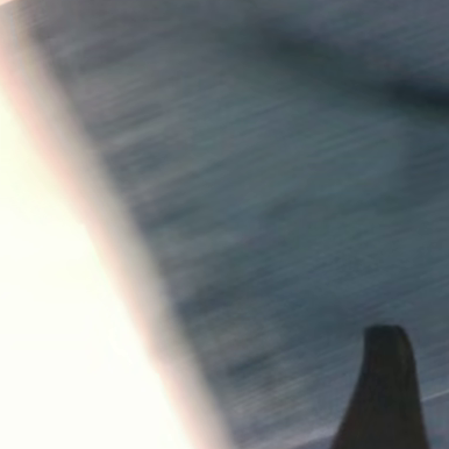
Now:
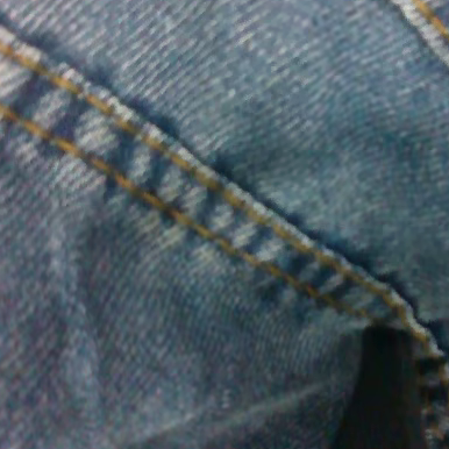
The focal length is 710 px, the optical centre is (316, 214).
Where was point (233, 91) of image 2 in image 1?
out of view
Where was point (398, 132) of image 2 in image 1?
out of view
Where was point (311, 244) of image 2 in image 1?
out of view
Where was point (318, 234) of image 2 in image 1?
out of view
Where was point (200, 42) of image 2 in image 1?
out of view
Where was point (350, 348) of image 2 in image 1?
out of view
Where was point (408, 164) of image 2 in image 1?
out of view
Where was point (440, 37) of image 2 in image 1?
out of view
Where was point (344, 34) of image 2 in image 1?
out of view
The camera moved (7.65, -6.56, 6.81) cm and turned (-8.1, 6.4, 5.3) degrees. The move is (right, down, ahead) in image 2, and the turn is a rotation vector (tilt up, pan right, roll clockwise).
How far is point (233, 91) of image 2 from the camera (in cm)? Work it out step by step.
Same point in image 1: out of view, so can't triangulate
Estimated depth: about 9.9 cm
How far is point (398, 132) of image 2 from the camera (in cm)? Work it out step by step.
Same point in image 1: out of view, so can't triangulate
Estimated depth: about 10.4 cm
